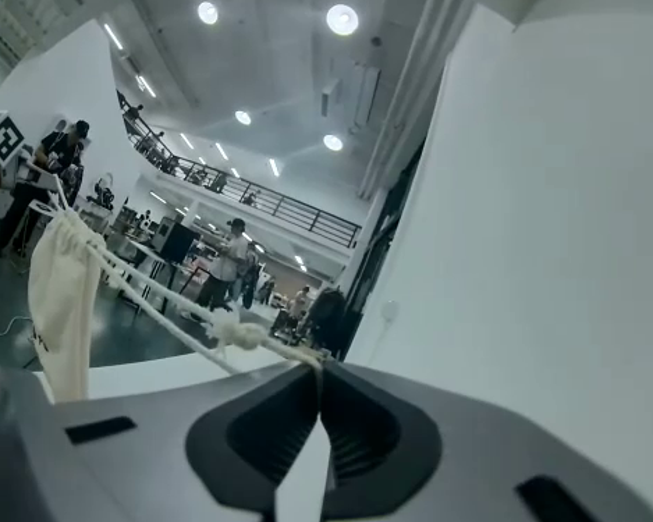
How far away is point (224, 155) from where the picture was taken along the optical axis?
23.535ft

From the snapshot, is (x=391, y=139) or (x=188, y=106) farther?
(x=188, y=106)

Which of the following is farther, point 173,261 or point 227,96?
point 227,96

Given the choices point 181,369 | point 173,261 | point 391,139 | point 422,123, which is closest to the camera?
point 181,369

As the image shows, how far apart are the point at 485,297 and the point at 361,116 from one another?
214.97 inches

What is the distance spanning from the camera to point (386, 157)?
487.7 cm

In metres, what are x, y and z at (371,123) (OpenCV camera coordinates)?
(1.155, -3.551, 4.770)

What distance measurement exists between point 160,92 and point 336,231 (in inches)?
351.99

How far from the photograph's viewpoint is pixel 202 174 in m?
6.66

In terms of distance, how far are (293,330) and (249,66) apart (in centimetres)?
744.5

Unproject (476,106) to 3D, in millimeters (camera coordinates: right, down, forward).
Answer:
(733, -747, 750)

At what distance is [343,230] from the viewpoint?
6724 millimetres

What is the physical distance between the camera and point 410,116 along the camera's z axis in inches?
135.74

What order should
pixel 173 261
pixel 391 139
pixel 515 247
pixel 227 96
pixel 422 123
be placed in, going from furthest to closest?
pixel 227 96 > pixel 391 139 > pixel 422 123 > pixel 173 261 > pixel 515 247

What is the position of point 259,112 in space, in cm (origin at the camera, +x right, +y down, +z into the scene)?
(-219.7, -490.6, 586.5)

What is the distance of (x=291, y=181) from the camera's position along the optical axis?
713.4cm

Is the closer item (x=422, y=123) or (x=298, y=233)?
(x=422, y=123)

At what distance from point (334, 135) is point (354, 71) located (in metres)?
2.10

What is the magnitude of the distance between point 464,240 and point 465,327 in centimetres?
29.1

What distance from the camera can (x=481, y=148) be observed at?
635mm

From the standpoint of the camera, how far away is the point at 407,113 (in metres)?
3.46

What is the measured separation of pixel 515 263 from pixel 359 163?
6.75m

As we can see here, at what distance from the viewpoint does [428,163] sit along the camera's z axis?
1.37 meters
